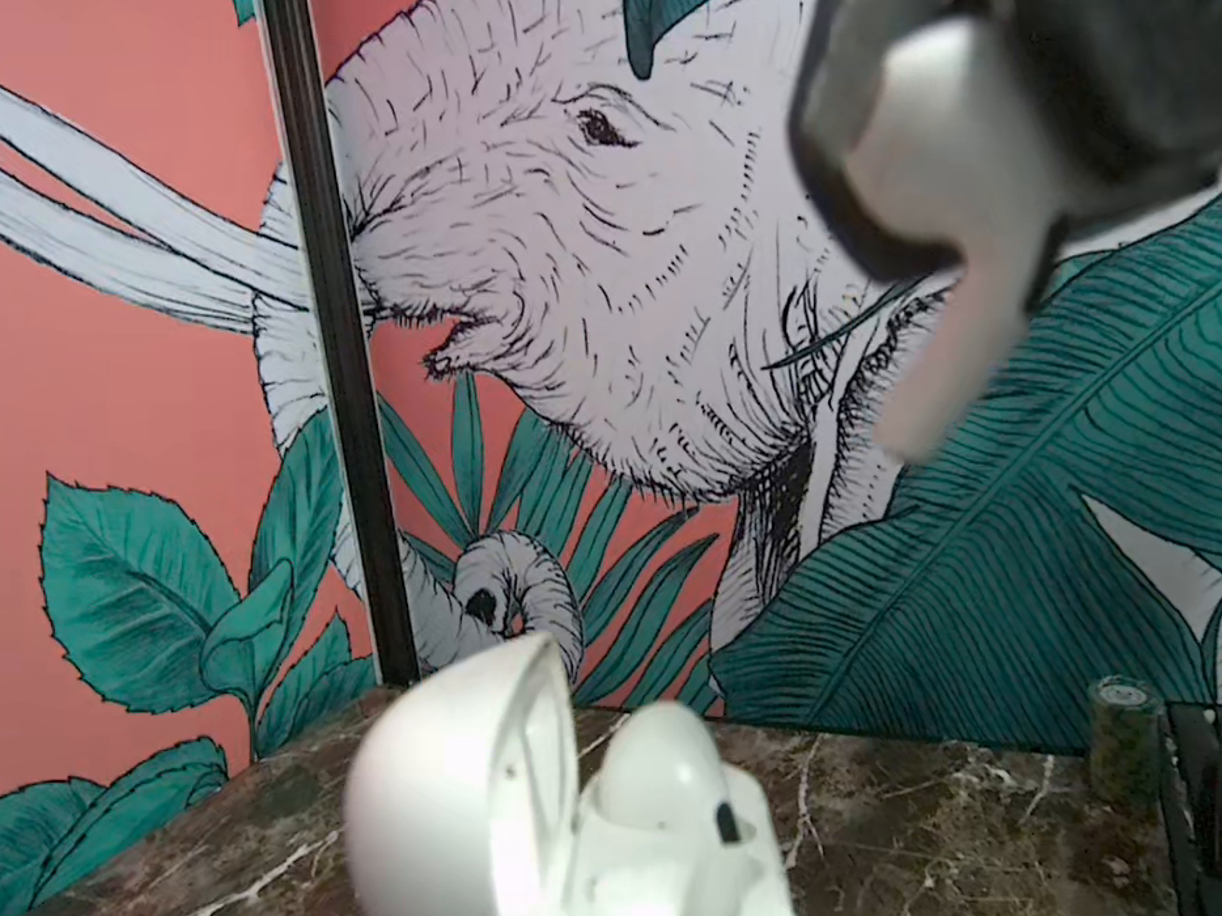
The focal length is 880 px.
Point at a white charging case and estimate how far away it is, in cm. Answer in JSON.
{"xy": [516, 885], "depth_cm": 7.3}
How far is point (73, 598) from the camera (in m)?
0.694
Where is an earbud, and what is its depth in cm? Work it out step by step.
Pixel: (673, 770)
Endpoints: (605, 758), (723, 775)
Span in the image = √((723 − 605)² + (775 − 758)²) = 119 px
Actual span ≈ 1.2 cm
Distance from the camera = focal length × actual span ÷ span in the image = 880 × 1.2 ÷ 119 = 8.9 cm
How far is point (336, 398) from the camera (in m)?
0.948
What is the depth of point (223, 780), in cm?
80.5
